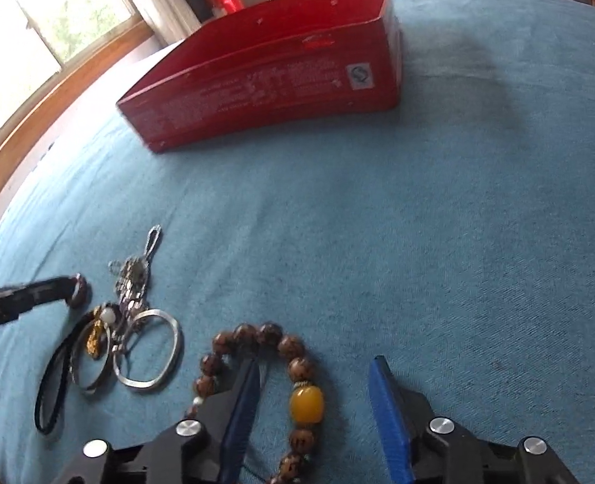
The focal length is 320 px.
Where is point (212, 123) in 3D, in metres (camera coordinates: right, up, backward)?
(-0.071, 0.101, -0.256)

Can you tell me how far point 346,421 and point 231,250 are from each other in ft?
0.363

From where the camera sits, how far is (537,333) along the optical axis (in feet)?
0.334

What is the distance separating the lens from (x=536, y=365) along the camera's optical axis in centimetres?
9.5

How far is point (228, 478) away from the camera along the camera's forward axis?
5.8cm

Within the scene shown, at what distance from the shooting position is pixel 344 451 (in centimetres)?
10.4

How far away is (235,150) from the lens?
242 millimetres

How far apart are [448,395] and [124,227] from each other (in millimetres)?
255

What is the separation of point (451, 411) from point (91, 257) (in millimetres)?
278

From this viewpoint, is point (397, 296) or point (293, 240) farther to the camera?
point (293, 240)

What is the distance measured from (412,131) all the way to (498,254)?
0.100 m

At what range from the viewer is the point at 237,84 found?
0.720 feet

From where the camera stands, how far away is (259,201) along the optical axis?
7.75 inches

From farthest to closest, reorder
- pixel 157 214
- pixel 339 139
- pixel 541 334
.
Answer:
pixel 157 214 → pixel 339 139 → pixel 541 334

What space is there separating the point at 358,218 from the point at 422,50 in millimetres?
217

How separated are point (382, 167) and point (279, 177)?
0.064 m

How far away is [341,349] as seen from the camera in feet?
0.422

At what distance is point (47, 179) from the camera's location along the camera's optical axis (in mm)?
463

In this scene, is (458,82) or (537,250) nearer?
(537,250)

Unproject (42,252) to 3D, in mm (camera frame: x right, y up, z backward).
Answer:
(-300, -1, -295)

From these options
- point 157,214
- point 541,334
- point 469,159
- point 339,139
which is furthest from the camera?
point 157,214

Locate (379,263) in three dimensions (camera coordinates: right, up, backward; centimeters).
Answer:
(3.8, -0.9, -14.6)

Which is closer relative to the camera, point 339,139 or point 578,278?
point 578,278
